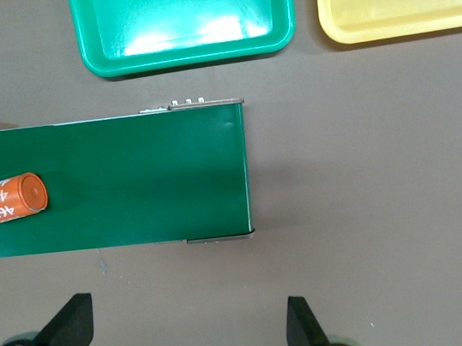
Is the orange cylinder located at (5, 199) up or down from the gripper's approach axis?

up

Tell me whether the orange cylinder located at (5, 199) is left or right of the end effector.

left

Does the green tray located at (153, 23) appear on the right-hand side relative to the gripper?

no

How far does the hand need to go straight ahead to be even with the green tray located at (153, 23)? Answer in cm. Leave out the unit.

26.6

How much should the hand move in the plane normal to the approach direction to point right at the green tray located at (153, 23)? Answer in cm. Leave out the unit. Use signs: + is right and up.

[-6.2, 22.6]

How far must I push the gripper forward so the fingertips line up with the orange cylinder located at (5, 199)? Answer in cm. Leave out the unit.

18.1

